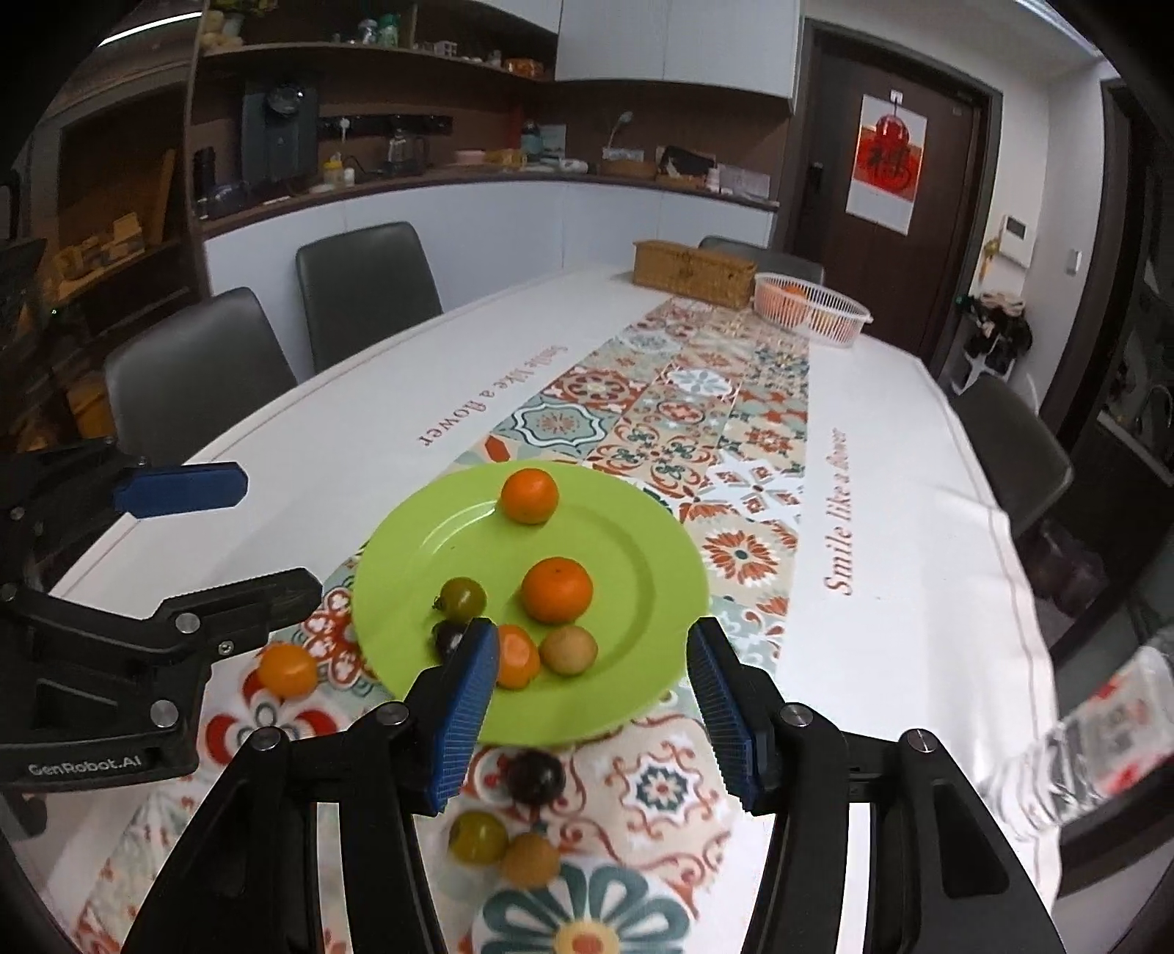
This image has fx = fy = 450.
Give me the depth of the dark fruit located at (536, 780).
17.9cm
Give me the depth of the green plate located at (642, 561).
30.0cm
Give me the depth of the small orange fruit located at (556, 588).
24.6cm
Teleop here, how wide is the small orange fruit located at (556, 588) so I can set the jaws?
4.0cm
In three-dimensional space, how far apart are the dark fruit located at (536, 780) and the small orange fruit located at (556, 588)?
10.5cm
